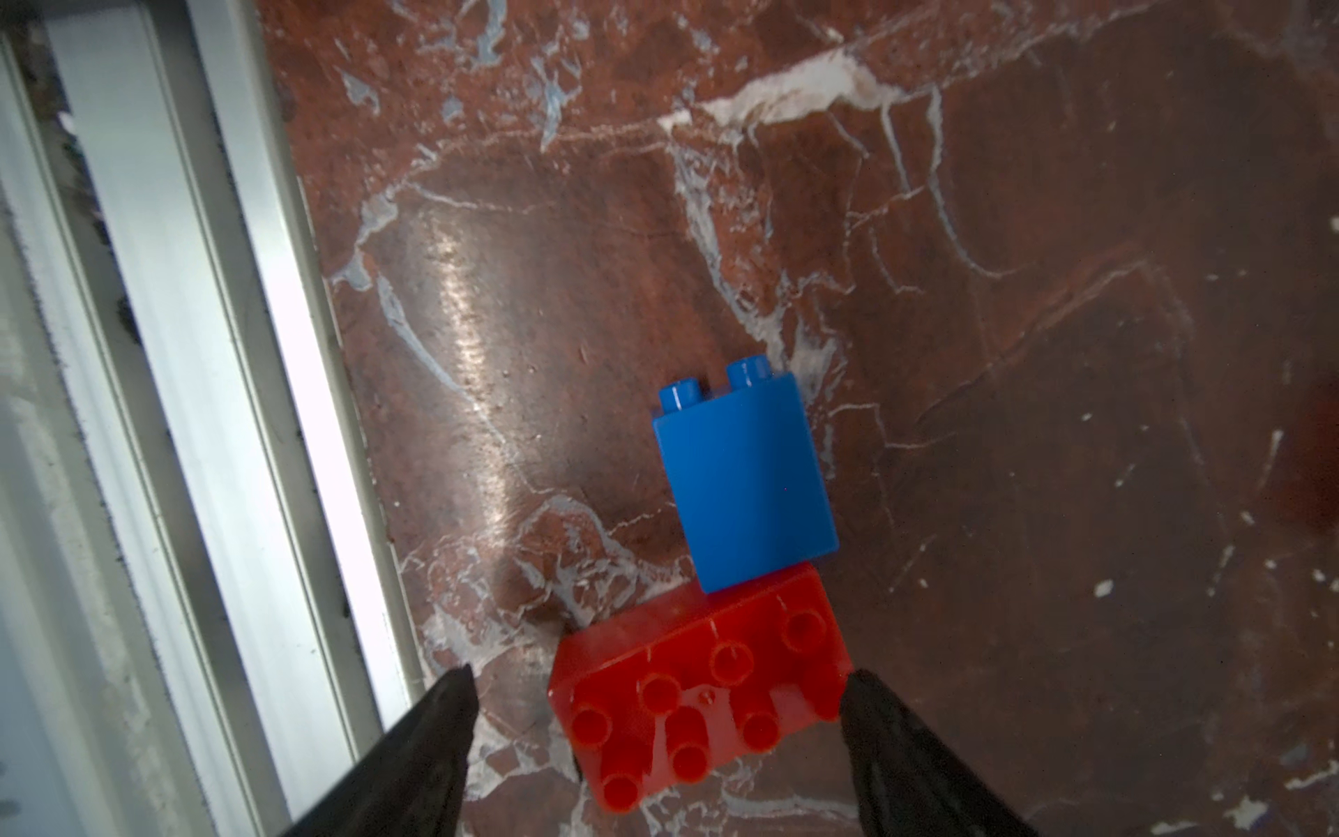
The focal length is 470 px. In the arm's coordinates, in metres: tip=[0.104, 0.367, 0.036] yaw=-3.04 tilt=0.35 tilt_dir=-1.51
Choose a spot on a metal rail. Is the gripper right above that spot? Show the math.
Metal rail: at (217, 363)
Spot straight below the gripper: (647, 668)
Gap right in the image ≈ -0.098 m
Gap up in the image ≈ 0.060 m
Image right, in the arm's axes = (cos(yaw), sin(yaw)) = (cos(-3.04), sin(-3.04)) = (-0.995, -0.101)
Image up, in the arm's axes = (-sin(yaw), cos(yaw)) = (0.101, -0.995)
Move = gap right × image right + gap up × image up = -0.098 × (-0.995, -0.101) + 0.060 × (0.101, -0.995) = (0.104, -0.050) m
Goal = tip + move = (0.104, 0.367) + (0.104, -0.050) = (0.208, 0.317) m
Length of the move = √(0.104² + (-0.050)²) = 0.115 m
Lined up (within 0.02 m)? 0.115 ≥ 0.02, so no
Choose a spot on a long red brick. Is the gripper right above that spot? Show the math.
Long red brick: at (700, 695)
Spot straight below the gripper: (647, 668)
Gap right in the image ≈ 0.011 m
Gap up in the image ≈ -0.007 m
Image right, in the arm's axes = (cos(yaw), sin(yaw)) = (cos(-3.04), sin(-3.04)) = (-0.995, -0.101)
Image up, in the arm's axes = (-sin(yaw), cos(yaw)) = (0.101, -0.995)
Move = gap right × image right + gap up × image up = 0.011 × (-0.995, -0.101) + (-0.007) × (0.101, -0.995) = (-0.012, 0.006) m
Goal = tip + move = (0.104, 0.367) + (-0.012, 0.006) = (0.092, 0.373) m
Length of the move = √((-0.012)² + 0.006²) = 0.013 m
Lined up (within 0.02 m)? 0.013 < 0.02, so yes
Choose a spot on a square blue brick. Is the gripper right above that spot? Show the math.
Square blue brick: at (745, 478)
Spot straight below the gripper: (647, 668)
Gap right in the image ≈ 0.021 m
Gap up in the image ≈ 0.037 m
Image right, in the arm's axes = (cos(yaw), sin(yaw)) = (cos(-3.04), sin(-3.04)) = (-0.995, -0.101)
Image up, in the arm's axes = (-sin(yaw), cos(yaw)) = (0.101, -0.995)
Move = gap right × image right + gap up × image up = 0.021 × (-0.995, -0.101) + 0.037 × (0.101, -0.995) = (-0.017, -0.039) m
Goal = tip + move = (0.104, 0.367) + (-0.017, -0.039) = (0.087, 0.328) m
Length of the move = √((-0.017)² + (-0.039)²) = 0.043 m
Lined up (within 0.02 m)? 0.043 ≥ 0.02, so no
